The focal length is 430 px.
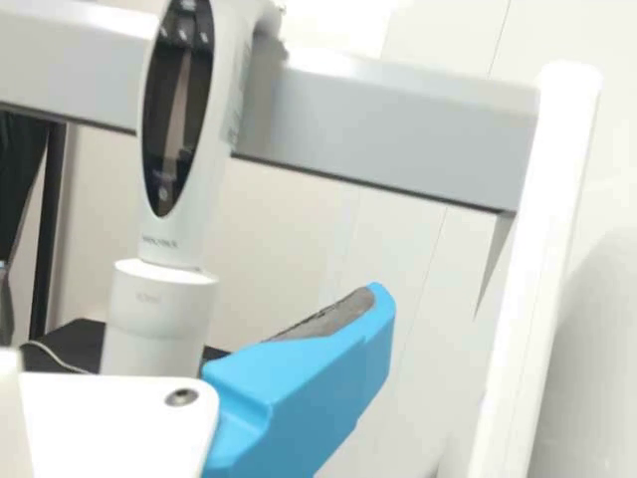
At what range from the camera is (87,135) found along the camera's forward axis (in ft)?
3.250

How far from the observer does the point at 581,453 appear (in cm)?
21.2

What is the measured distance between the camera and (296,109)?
0.593ft

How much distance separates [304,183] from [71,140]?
1.776 ft

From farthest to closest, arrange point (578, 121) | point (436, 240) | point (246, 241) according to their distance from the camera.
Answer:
point (246, 241) → point (436, 240) → point (578, 121)

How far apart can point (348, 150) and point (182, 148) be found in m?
0.065

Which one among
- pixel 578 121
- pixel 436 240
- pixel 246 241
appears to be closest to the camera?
pixel 578 121

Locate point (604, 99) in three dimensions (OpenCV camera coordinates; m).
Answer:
(0.143, -0.071, 0.222)

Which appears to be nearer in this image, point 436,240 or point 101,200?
point 436,240

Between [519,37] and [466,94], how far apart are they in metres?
0.137

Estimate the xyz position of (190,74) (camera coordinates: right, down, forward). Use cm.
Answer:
(-4.6, -5.7, 15.1)

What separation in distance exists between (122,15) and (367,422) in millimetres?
329

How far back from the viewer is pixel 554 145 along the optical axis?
166mm

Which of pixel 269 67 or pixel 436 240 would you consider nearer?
pixel 269 67

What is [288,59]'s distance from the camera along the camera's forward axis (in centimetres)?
18.0

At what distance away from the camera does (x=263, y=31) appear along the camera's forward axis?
0.179 meters

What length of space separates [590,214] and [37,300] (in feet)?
3.862

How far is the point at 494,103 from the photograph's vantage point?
173 mm

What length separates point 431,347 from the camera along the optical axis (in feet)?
1.006

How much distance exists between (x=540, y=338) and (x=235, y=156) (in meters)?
0.141

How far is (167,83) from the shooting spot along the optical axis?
15.2 centimetres

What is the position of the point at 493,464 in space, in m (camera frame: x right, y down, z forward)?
(0.061, 0.081, 0.157)
